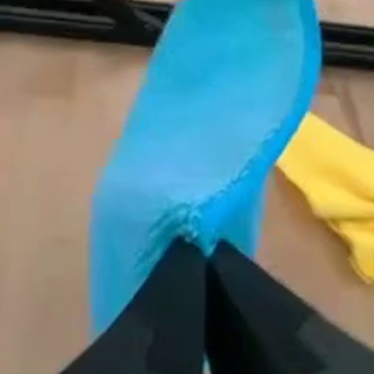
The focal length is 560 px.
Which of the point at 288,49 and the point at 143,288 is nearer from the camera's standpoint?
the point at 143,288

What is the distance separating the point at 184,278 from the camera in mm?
86

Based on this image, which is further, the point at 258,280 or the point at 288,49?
the point at 288,49

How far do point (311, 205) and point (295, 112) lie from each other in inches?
19.27

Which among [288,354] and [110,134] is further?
[110,134]

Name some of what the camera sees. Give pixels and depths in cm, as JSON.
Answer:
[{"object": "cloth", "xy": [208, 122], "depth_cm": 12.8}]

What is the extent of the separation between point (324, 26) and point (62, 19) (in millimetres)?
357

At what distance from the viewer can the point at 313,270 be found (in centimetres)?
54.0

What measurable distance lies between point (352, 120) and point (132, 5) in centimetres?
30.2

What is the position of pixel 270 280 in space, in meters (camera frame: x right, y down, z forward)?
(0.012, 0.014, 0.085)

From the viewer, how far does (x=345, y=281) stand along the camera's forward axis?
21.23 inches

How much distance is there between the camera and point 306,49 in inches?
4.67

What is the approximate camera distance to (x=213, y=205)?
0.103 meters

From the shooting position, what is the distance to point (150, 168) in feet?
0.433

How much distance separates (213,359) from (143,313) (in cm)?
2.2

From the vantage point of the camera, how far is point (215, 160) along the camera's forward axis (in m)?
0.117

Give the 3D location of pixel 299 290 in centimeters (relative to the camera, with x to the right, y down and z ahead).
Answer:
(10.2, 9.5, 52.3)

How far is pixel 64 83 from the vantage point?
635mm
